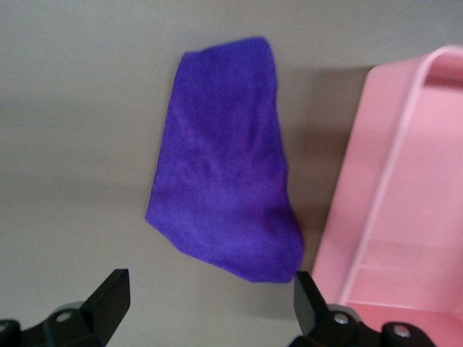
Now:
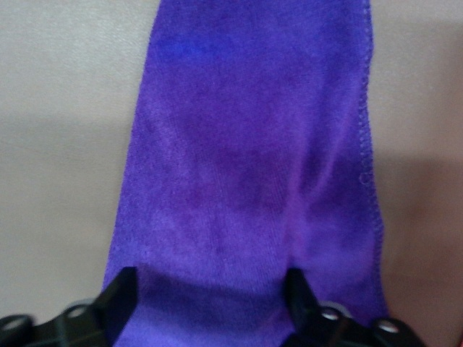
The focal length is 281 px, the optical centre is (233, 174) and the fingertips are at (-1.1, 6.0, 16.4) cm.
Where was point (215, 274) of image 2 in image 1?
[205, 187]
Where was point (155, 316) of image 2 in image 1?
[177, 209]
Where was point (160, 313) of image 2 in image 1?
[180, 207]
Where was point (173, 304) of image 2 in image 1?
[186, 203]
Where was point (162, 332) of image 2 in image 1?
[180, 218]
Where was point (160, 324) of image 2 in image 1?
[179, 213]
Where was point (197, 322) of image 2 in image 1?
[198, 211]
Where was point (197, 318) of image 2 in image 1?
[197, 209]
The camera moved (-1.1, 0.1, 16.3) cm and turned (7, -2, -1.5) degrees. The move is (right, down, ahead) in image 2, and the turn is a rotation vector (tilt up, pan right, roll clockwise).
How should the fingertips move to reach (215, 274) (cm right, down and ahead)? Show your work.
In image 1: (205, 187)
Lens distortion: small
Without the rotation = (205, 187) rotated by (-7, 2, 1.5) degrees = (214, 221)
Parallax in y = 221 - 274 = -53 px
Pixels from centre = 221 - 174 = 47 px
Depth = (focal length * move down - pixels from centre * move ahead) / parallax = (281 * 0.1 - 47 * 16.3) / (-53) = (28.1 - 766.1) / (-53) = -738 / (-53) = 13.9 cm
Right of the camera = (x - centre x) * depth / focal length = (215 - 233) * 13.9 / 281 = -0.9 cm
Down from the camera = (y - centre y) * depth / focal length = (274 - 174) * 13.9 / 281 = 4.9 cm
Offset = (right, down, depth) - fingertips = (-0.9, 4.9, 13.9) - (-1.1, 6.0, 16.4) = (0.2, -1.1, -2.5) cm
Between the fingers? maybe
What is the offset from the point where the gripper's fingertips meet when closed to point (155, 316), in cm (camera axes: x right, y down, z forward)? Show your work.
In image 1: (177, 209)
Lens distortion: small
Without the rotation = (177, 209) rotated by (-7, 2, 1.5) degrees = (185, 243)
Parallax in y = 243 - 316 = -73 px
Pixels from centre = 243 - 174 = 69 px
Depth = (focal length * move down - pixels from centre * move ahead) / parallax = (281 * 0.1 - 69 * 16.3) / (-73) = (28.1 - 1124.7) / (-73) = -1096.6 / (-73) = 15.0 cm
Right of the camera = (x - centre x) * depth / focal length = (155 - 233) * 15.0 / 281 = -4.2 cm
Down from the camera = (y - centre y) * depth / focal length = (316 - 174) * 15.0 / 281 = 7.6 cm
Offset = (right, down, depth) - fingertips = (-4.2, 7.6, 15.0) - (-1.1, 6.0, 16.4) = (-3.1, 1.6, -1.4) cm
Between the fingers? maybe
